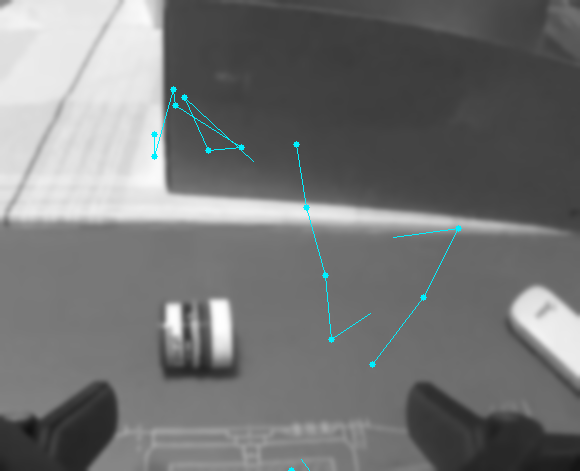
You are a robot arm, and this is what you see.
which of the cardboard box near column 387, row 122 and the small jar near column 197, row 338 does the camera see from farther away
The cardboard box.

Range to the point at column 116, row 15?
532 millimetres.

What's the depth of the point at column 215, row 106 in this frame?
277 millimetres.

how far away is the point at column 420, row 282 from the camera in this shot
295 millimetres.

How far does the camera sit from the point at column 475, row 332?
272 millimetres.

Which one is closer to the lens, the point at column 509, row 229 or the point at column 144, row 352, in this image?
The point at column 144, row 352.

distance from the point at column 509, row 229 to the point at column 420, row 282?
97 millimetres.

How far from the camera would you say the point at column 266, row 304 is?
268 millimetres.

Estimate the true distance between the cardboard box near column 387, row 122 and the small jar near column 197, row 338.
160 millimetres.

